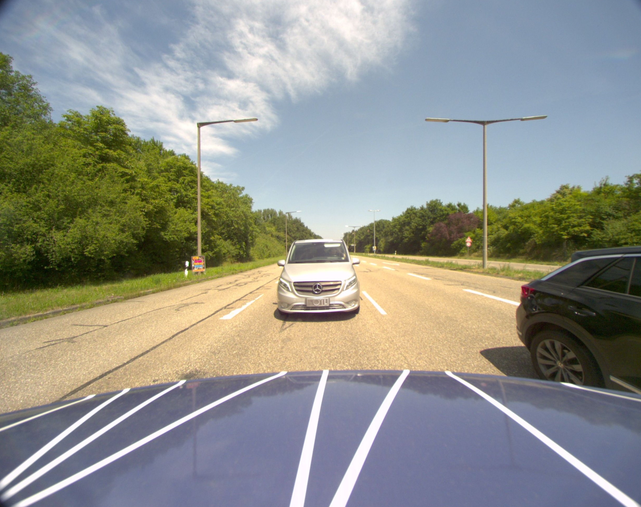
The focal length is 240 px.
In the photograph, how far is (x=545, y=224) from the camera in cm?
2437

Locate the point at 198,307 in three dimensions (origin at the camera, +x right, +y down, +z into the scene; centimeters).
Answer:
(-369, 164, 734)

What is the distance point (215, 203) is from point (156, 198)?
24.1 feet

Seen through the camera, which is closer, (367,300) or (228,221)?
(367,300)

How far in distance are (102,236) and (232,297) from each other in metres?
5.77

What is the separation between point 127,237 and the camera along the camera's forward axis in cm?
1139

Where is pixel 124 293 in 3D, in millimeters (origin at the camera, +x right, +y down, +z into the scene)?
(-6944, 1414, 8663)

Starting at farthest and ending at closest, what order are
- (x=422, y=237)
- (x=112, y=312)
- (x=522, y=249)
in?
1. (x=422, y=237)
2. (x=522, y=249)
3. (x=112, y=312)

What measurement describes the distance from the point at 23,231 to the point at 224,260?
19.3m

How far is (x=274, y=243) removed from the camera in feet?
194

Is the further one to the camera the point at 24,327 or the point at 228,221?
the point at 228,221

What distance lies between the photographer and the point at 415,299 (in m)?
7.59

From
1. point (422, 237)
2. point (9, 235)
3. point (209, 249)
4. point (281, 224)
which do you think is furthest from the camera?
point (281, 224)

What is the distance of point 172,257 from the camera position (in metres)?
18.8

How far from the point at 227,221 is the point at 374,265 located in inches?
775

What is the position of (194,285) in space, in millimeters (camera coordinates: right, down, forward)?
(-6098, 1522, 11753)

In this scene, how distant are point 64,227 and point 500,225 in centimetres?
4562

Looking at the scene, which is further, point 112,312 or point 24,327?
point 112,312

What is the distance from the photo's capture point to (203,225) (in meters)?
21.8

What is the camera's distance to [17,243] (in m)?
9.31

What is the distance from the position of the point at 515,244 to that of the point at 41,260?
140ft

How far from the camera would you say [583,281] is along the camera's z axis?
7.34ft

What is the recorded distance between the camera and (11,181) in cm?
922
